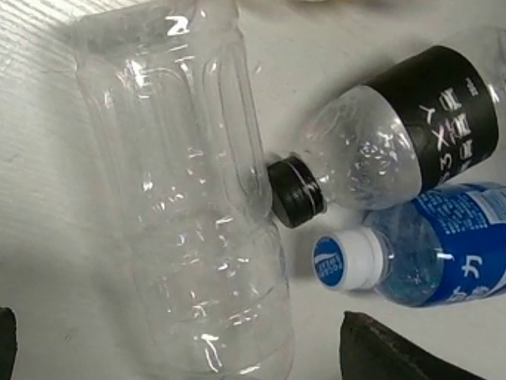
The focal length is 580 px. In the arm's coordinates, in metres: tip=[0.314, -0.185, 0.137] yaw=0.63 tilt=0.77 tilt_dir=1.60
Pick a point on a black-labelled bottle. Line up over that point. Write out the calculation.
Black-labelled bottle: pixel (429, 119)
Going straight down, the gripper lands at: (53, 228)
Offset right in the picture ~ 0.151 m
Offset up in the picture ~ 0.046 m
Picture right, in the arm's axes = (cos(yaw), sin(yaw)) = (cos(0.63), sin(0.63)) = (0.808, 0.589)
Picture up, in the arm's axes = (-sin(yaw), cos(yaw)) = (-0.589, 0.808)
Move = offset right * picture right + offset up * picture up = 0.151 * (0.808, 0.589) + 0.046 * (-0.589, 0.808) = (0.095, 0.126) m
New position = tip + move = (0.314, -0.185) + (0.095, 0.126) = (0.409, -0.059) m
Length of the move = sqrt(0.095**2 + 0.126**2) = 0.158 m
Already lined up (within 0.02 m)? 0.158 >= 0.02, so no
